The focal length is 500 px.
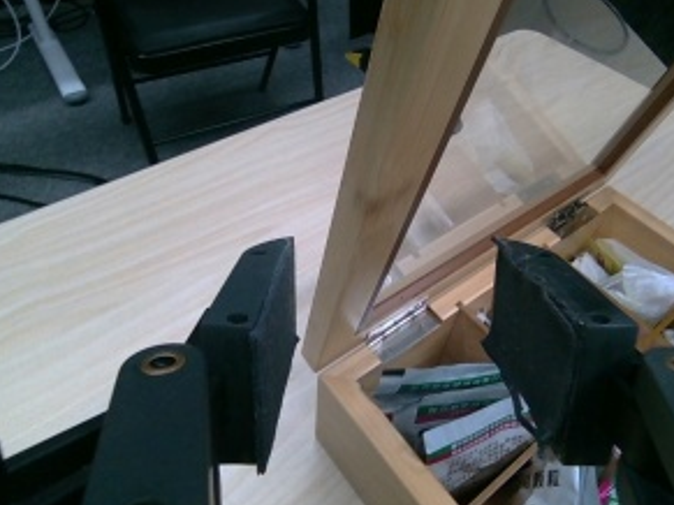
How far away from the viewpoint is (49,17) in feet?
5.973

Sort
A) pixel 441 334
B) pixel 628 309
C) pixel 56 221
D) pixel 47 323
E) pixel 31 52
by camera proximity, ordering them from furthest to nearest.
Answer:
pixel 31 52 → pixel 56 221 → pixel 47 323 → pixel 628 309 → pixel 441 334

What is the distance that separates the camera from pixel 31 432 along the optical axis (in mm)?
275

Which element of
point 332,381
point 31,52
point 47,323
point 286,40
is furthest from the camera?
point 31,52

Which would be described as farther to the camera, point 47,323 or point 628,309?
point 47,323

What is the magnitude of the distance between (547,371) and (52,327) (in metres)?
0.319

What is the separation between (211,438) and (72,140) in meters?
1.571

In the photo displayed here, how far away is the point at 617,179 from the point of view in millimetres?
432

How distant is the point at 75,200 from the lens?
0.392m

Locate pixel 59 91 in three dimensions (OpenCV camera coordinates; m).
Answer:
(-0.844, -0.490, 1.553)

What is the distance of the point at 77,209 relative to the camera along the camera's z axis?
0.386m

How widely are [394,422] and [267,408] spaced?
0.153 meters

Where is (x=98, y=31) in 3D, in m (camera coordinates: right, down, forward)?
(-0.844, -0.784, 1.805)

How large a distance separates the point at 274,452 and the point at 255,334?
222 mm

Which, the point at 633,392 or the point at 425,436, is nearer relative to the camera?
the point at 633,392

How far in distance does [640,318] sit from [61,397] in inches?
12.50

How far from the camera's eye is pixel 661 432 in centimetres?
5.9

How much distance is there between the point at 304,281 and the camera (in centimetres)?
34.9

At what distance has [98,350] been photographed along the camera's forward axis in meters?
0.308

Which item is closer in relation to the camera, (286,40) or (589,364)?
(589,364)

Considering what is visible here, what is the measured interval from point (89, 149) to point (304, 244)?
1.243m

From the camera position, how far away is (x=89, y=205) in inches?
15.30

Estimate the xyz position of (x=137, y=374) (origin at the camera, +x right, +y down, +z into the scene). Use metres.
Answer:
(-0.026, 0.016, 0.067)
